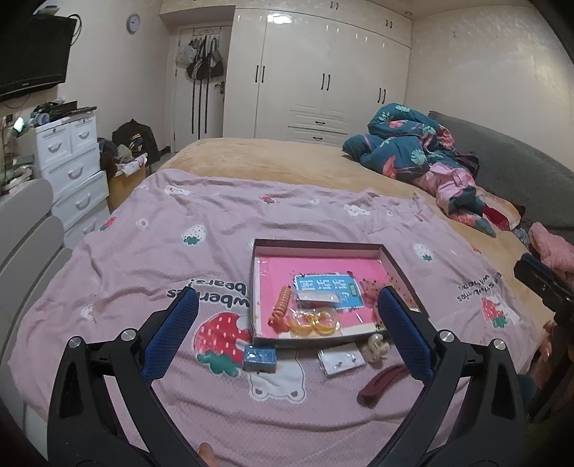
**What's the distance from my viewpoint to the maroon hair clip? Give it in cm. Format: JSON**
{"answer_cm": 23.3}

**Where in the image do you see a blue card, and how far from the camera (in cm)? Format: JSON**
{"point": [328, 289], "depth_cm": 40.1}

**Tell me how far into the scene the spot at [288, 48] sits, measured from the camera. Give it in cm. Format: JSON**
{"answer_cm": 198.3}

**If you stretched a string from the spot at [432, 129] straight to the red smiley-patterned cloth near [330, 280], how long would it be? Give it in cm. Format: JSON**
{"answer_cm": null}

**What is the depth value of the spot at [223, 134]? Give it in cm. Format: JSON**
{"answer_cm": 248.7}

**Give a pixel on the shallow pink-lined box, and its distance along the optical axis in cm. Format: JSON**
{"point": [316, 248], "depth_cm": 47.9}

